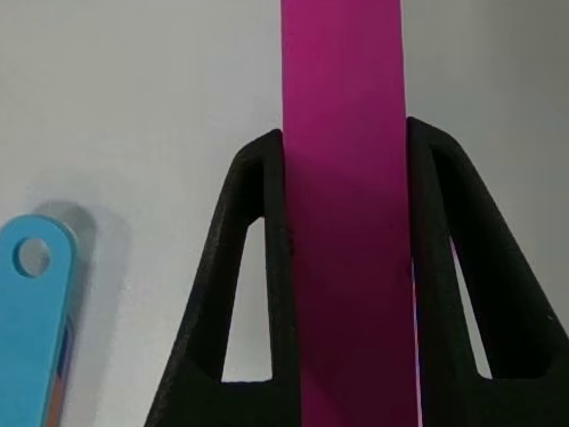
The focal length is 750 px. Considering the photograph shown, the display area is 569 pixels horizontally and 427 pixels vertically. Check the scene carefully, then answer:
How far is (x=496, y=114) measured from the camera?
0.170 metres

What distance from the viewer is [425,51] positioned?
0.566 ft

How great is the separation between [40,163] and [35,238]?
20 mm

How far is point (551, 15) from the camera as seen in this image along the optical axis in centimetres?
16.8

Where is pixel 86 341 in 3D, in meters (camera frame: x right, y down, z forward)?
(-0.049, 0.031, 0.184)

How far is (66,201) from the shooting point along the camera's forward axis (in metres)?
0.185

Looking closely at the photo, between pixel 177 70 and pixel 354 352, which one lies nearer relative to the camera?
pixel 354 352

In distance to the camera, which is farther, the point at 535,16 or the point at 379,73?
the point at 535,16

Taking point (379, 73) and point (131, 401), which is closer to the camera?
point (379, 73)

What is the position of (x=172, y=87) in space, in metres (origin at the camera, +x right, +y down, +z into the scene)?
(-0.028, -0.031, 0.182)

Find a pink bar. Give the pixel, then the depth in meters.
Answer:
(341, 50), 0.121 meters

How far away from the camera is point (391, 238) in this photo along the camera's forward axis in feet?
0.391

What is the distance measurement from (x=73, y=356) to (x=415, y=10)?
4.63 inches

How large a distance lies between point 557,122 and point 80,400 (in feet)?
0.430

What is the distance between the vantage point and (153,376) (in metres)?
0.181

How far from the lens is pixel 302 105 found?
0.121 metres

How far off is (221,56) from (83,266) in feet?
0.203

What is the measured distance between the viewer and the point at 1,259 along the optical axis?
0.573ft
